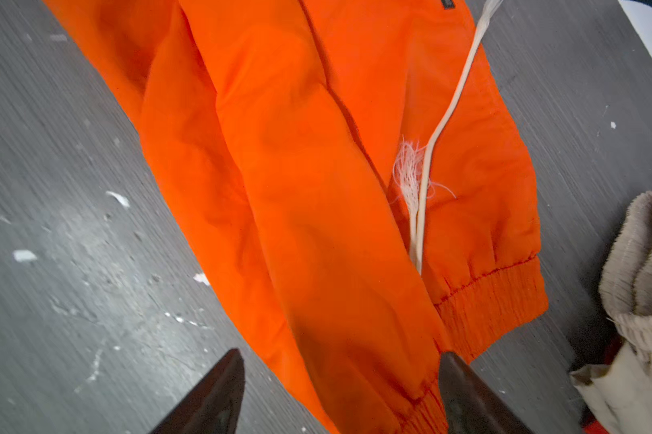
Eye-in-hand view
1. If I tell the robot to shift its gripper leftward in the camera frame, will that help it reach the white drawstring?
no
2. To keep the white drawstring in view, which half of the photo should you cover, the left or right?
left
